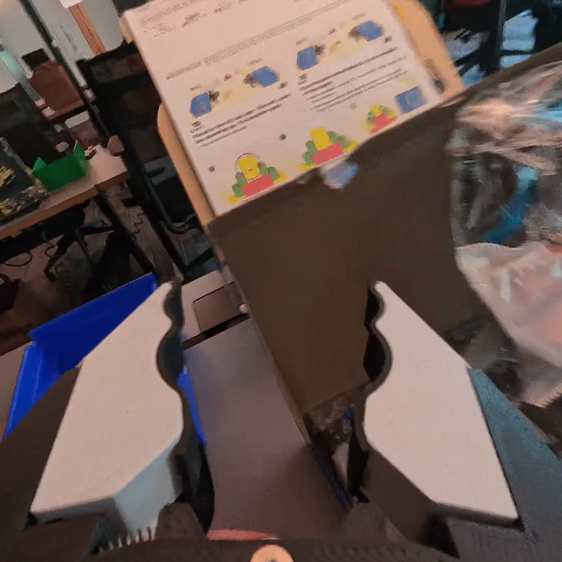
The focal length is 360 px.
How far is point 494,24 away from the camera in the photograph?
2237mm

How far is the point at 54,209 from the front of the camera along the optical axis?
60.94 inches

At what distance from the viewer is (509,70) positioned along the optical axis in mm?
230

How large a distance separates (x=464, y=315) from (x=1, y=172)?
6.115 feet

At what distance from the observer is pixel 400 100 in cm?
43.5

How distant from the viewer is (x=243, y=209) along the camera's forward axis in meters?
0.238

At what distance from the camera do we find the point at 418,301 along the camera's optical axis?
0.964 feet

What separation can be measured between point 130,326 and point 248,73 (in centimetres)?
41.7

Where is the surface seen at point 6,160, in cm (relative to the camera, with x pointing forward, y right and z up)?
(153.0, -112.9, 48.5)

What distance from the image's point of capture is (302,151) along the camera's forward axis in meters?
0.421

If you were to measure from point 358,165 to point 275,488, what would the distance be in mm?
326

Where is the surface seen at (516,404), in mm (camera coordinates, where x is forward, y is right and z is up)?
(311, 208, -110)

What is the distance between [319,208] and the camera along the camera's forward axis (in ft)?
0.816

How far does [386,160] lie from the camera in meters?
0.242

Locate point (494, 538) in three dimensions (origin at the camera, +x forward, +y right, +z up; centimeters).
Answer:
(5.3, 3.3, -4.0)
